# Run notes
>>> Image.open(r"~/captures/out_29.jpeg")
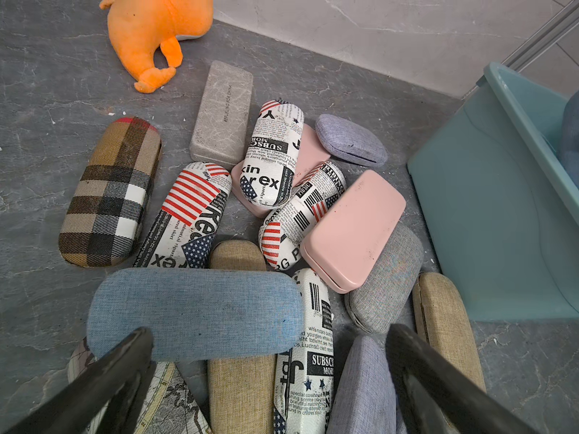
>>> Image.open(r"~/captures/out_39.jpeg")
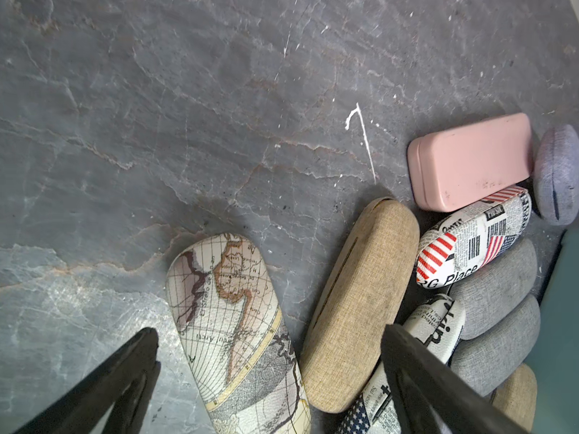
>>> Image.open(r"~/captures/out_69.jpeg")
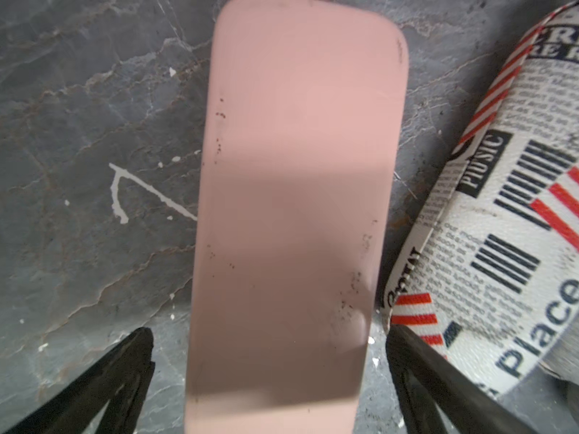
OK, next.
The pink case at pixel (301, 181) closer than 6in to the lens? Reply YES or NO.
YES
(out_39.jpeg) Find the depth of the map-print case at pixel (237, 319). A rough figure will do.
6in
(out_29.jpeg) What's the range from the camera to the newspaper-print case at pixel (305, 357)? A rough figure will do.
8in
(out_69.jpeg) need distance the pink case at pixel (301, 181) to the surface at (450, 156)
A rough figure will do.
3in
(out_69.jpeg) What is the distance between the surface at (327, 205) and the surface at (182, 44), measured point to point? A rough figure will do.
4in
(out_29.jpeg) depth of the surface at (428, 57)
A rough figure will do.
25in
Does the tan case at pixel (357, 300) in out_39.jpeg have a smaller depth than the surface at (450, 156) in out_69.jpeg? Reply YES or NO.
NO
